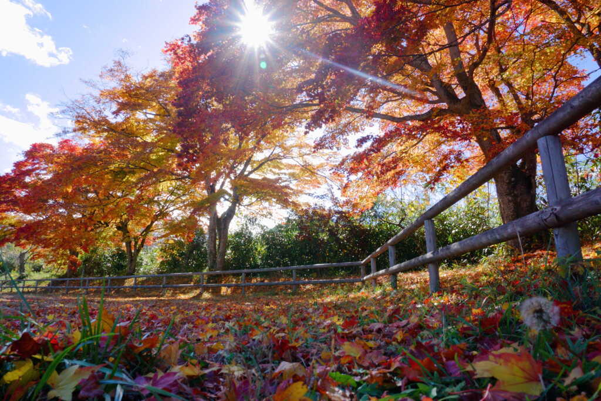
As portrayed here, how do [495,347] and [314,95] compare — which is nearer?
[495,347]

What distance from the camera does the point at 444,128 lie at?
6.05m

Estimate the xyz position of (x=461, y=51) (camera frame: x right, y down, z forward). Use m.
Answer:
(3.31, -3.07, 6.81)

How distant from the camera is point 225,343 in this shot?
146cm

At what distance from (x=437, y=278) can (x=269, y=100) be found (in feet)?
16.2

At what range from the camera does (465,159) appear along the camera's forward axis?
22.8 ft

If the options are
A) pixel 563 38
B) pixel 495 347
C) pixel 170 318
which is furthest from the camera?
pixel 563 38

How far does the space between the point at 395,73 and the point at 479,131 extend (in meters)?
1.87

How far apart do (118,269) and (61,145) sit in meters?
10.0

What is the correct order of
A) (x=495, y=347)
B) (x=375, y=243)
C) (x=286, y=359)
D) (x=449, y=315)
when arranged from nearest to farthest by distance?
(x=495, y=347)
(x=286, y=359)
(x=449, y=315)
(x=375, y=243)

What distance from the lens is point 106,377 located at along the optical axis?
0.84m

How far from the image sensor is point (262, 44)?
638 cm

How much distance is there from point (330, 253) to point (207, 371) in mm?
12187

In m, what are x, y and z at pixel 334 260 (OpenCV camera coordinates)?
(1.34, 2.34, 12.92)

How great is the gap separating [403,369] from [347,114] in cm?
702

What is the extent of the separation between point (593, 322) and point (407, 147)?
678cm

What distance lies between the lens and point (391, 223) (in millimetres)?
12430

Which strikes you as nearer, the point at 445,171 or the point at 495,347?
the point at 495,347

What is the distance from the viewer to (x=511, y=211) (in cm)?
675

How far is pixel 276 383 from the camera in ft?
3.33

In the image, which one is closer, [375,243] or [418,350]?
[418,350]

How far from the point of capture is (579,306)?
4.54 ft

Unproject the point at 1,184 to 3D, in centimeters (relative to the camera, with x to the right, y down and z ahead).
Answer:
(-1075, -57, 1186)
